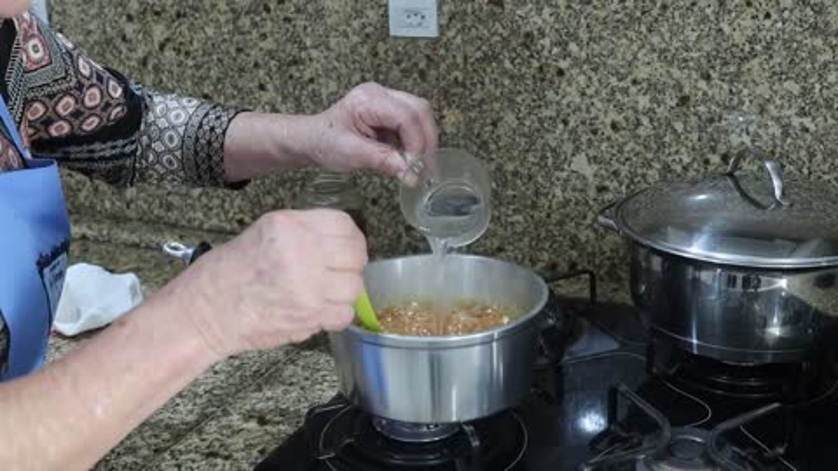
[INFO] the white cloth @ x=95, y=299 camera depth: 5.0 feet
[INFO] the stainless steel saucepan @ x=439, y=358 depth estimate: 3.8 feet
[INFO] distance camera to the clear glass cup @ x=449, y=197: 4.5 feet
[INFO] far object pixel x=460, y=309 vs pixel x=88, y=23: Pixel x=88, y=23
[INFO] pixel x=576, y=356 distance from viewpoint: 4.5 feet
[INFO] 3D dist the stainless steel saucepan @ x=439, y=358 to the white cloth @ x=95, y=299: 1.6 feet
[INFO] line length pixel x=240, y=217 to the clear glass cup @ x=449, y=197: 1.3 feet
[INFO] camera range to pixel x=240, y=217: 5.6 feet
